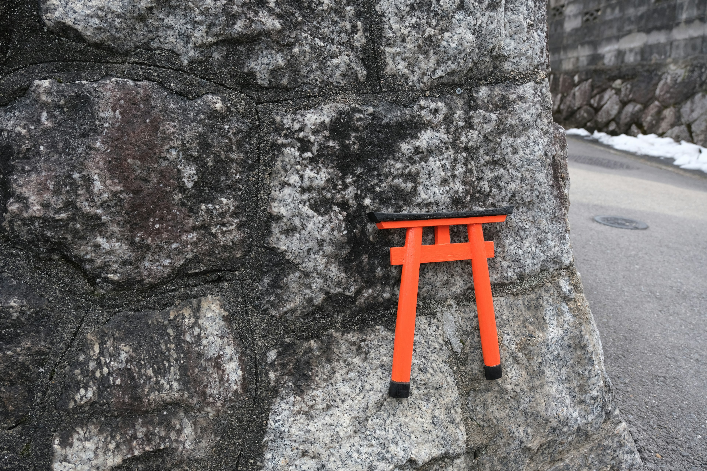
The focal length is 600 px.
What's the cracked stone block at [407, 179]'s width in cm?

Approx. 43.9 cm

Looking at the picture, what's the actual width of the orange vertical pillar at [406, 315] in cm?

Approx. 2.4 cm

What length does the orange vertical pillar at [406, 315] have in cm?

Approx. 25.5 cm

